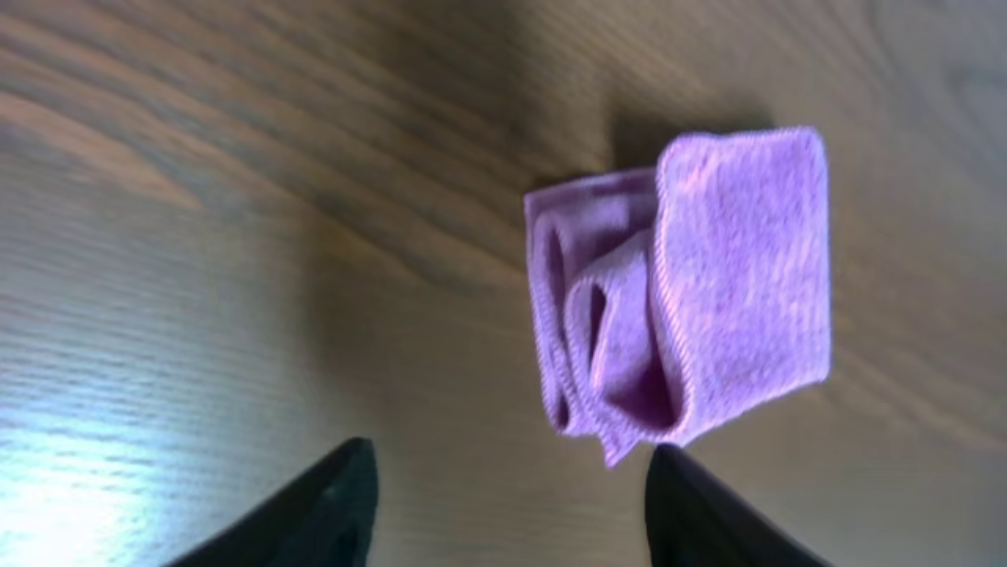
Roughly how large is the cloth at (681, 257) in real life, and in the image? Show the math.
Actual span ≈ 11.0 cm
Edge pixels: (669, 146), (701, 434)
Span in the image = √((701 − 669)² + (434 − 146)²) = 290 px
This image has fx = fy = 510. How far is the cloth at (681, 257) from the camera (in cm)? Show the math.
Distance from the camera = focal length × actual span / span in the image = 510 × 11.0 / 290 = 19.3 cm
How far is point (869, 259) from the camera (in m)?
0.318
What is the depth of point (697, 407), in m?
0.194
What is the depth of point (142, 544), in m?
0.158
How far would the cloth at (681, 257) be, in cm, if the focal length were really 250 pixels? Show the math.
Distance from the camera = focal length × actual span / span in the image = 250 × 11.0 / 290 = 9.5 cm
